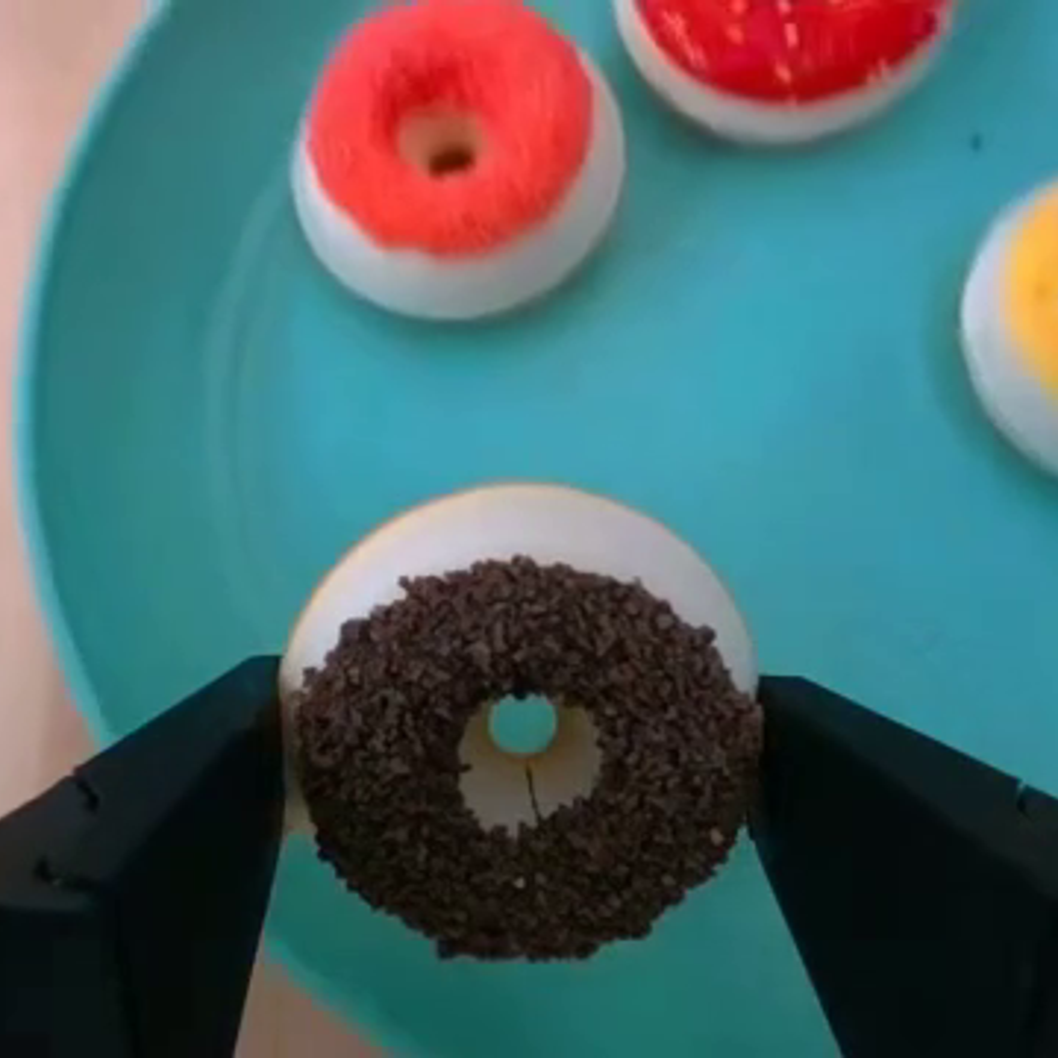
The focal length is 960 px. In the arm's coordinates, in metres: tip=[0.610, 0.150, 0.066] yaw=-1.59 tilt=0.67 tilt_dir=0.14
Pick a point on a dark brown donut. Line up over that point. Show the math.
Dark brown donut: pixel (524, 753)
Going straight down, the gripper lands at: (525, 702)
Gap right in the picture ≈ 0.000 m
Gap up in the picture ≈ -0.007 m
Picture right, in the arm's axes = (cos(yaw), sin(yaw)) = (cos(-1.59), sin(-1.59)) = (-0.019, -1.000)
Picture up, in the arm's axes = (-sin(yaw), cos(yaw)) = (1.000, -0.019)
Move = gap right × picture right + gap up × picture up = 0.000 × (-0.019, -1.000) + (-0.007) × (1.000, -0.019) = (-0.007, 0.000) m
New position = tip + move = (0.610, 0.150) + (-0.007, 0.000) = (0.603, 0.150) m
Length of the move = √((-0.007)² + 0.000²) = 0.007 m
Lined up already (within 0.02 m)? 0.007 < 0.02, so yes
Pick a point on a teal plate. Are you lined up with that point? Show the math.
Teal plate: pixel (166, 383)
Going straight down, the gripper lands at: (525, 702)
Gap right in the picture ≈ -0.053 m
Gap up in the picture ≈ 0.051 m
Picture right, in the arm's axes = (cos(yaw), sin(yaw)) = (cos(-1.59), sin(-1.59)) = (-0.019, -1.000)
Picture up, in the arm's axes = (-sin(yaw), cos(yaw)) = (1.000, -0.019)
Move = gap right × picture right + gap up × picture up = -0.053 × (-0.019, -1.000) + 0.051 × (1.000, -0.019) = (0.052, 0.052) m
New position = tip + move = (0.610, 0.150) + (0.052, 0.052) = (0.662, 0.202) m
Length of the move = √(0.052² + 0.052²) = 0.074 m
Lined up (within 0.02 m)? 0.074 ≥ 0.02, so no
